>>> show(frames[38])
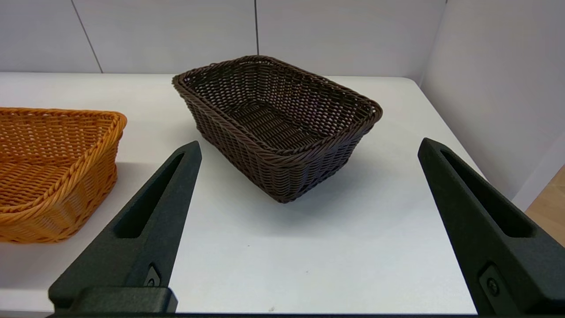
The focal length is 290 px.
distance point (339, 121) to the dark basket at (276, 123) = 123 millimetres
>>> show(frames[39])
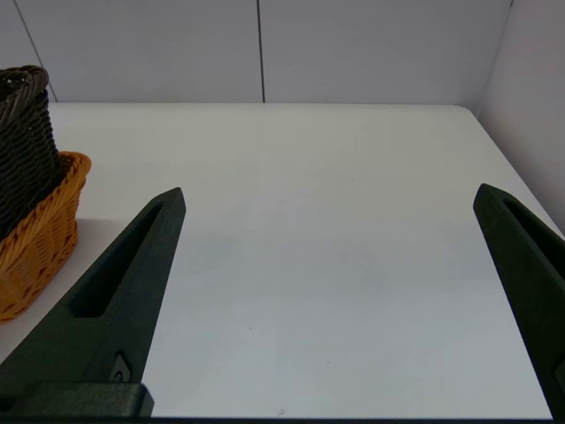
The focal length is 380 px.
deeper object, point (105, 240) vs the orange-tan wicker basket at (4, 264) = point (105, 240)
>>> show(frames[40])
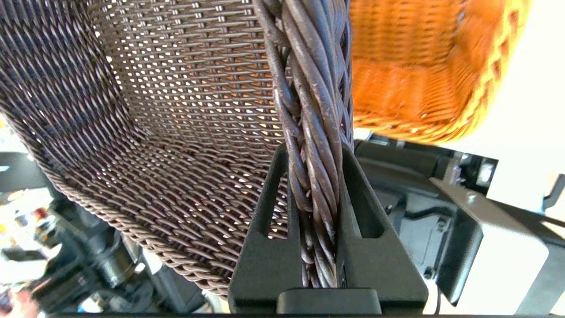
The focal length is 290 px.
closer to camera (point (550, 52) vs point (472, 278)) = point (550, 52)
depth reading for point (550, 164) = 259 millimetres
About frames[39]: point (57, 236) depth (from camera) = 375 millimetres
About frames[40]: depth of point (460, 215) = 309 millimetres
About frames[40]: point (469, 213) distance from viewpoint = 301 millimetres
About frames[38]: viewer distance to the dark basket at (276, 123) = 517 millimetres
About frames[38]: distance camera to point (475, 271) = 84 millimetres
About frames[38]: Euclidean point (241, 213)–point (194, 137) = 199 millimetres
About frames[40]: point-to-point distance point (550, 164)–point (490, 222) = 73 millimetres
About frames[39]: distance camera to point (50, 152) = 370 millimetres
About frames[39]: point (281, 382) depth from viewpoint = 286 millimetres
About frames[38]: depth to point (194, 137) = 496 millimetres
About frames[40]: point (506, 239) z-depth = 279 millimetres
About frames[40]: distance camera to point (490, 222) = 289 millimetres
